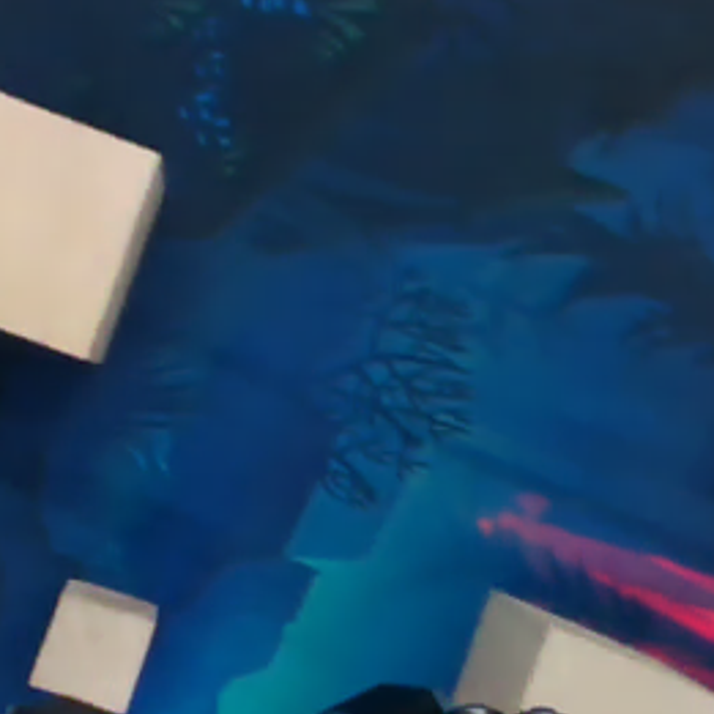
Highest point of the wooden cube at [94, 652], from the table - 1.2 in
